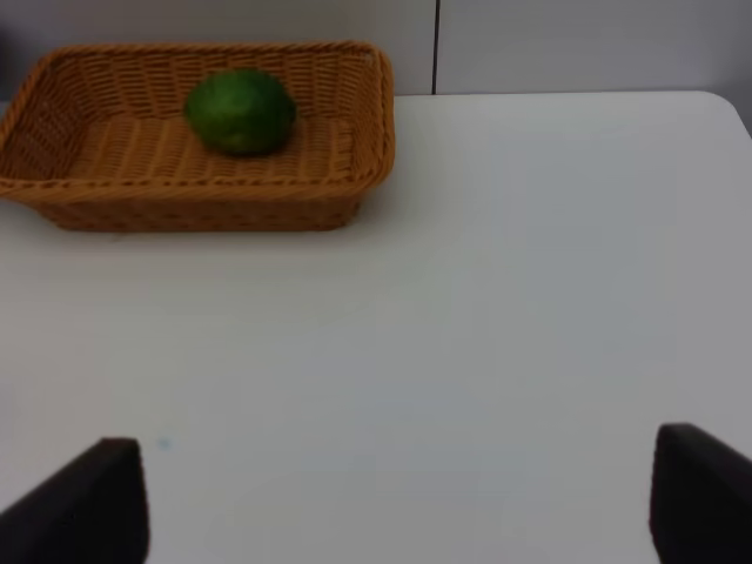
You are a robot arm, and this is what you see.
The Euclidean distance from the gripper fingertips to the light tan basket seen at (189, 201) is 16 inches.
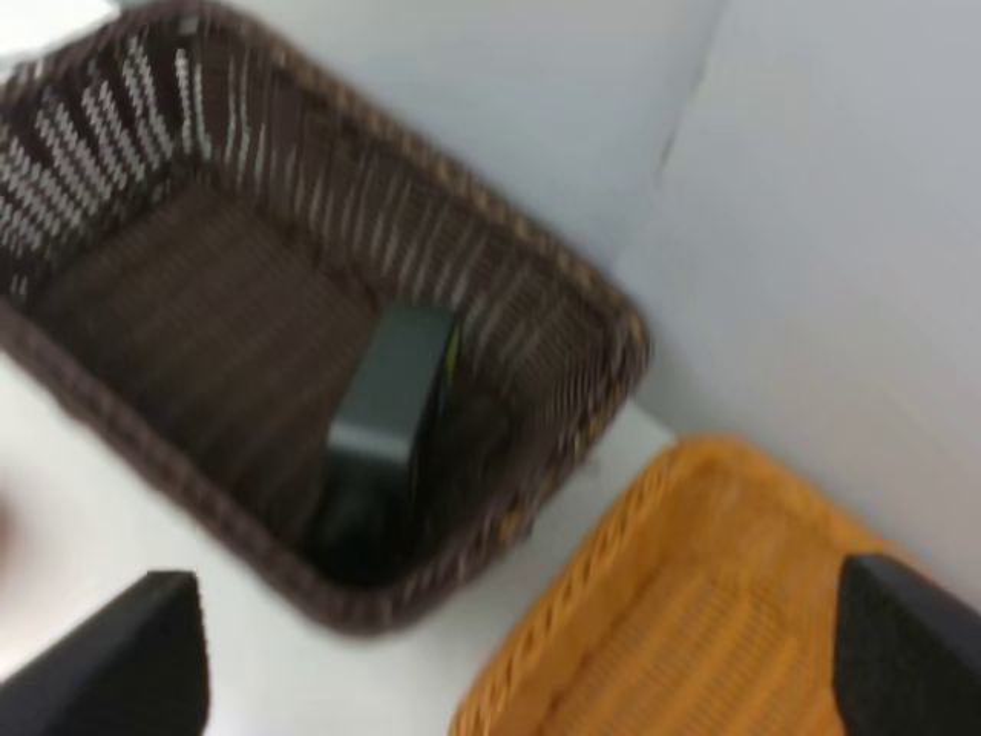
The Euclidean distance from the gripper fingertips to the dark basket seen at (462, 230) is 14 inches.
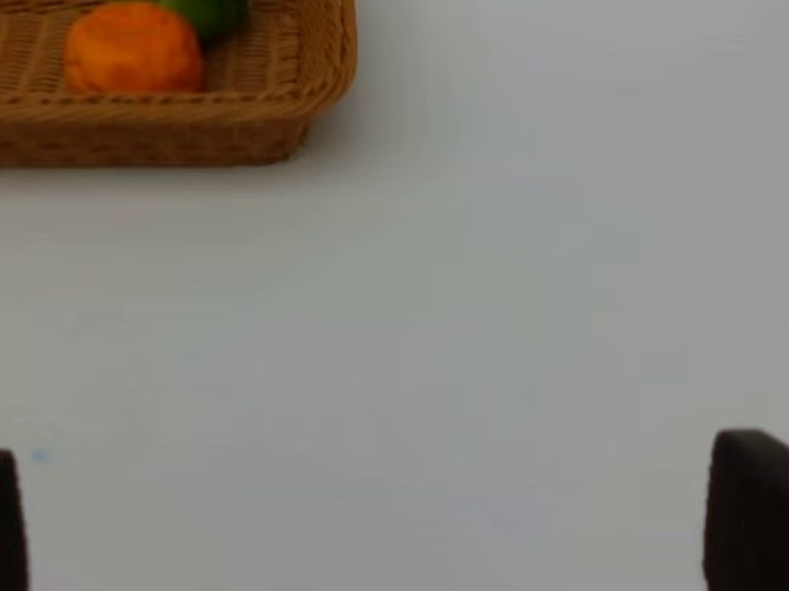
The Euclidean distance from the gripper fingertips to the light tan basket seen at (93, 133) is 17 inches.
